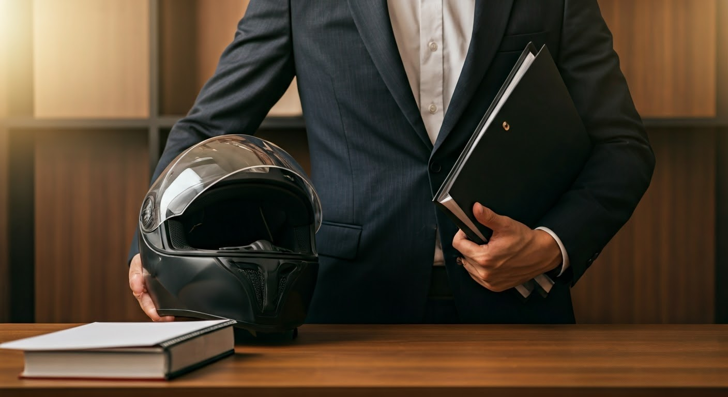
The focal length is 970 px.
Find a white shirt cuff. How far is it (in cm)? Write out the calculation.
Position in the image: (560, 247)
Endpoints: (547, 227), (567, 268)
Apparent span = sqrt((567 - 547)^2 + (268 - 227)^2) = 46 px
Actual span ≈ 6.8 cm
Distance = focal length * actual span / apparent span = 970 * 6.8 / 46 = 143.4 cm
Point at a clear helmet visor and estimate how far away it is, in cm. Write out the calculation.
Position in the image: (217, 170)
Endpoints: (147, 194), (294, 159)
Apparent span = sqrt((294 - 147)^2 + (194 - 159)^2) = 151 px
Actual span ≈ 19.5 cm
Distance = focal length * actual span / apparent span = 970 * 19.5 / 151 = 125.3 cm
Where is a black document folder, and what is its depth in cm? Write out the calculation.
Position in the image: (518, 152)
Endpoints: (483, 242), (553, 62)
Apparent span = sqrt((553 - 483)^2 + (242 - 62)^2) = 193 px
Actual span ≈ 27.1 cm
Distance = focal length * actual span / apparent span = 970 * 27.1 / 193 = 136.2 cm
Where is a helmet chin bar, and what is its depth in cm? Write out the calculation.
Position in the image: (232, 288)
Endpoints: (145, 279), (312, 295)
Apparent span = sqrt((312 - 145)^2 + (295 - 279)^2) = 168 px
Actual span ≈ 20.7 cm
Distance = focal length * actual span / apparent span = 970 * 20.7 / 168 = 119.5 cm
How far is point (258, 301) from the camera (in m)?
1.186
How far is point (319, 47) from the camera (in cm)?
163.5
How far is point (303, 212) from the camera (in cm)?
128.5
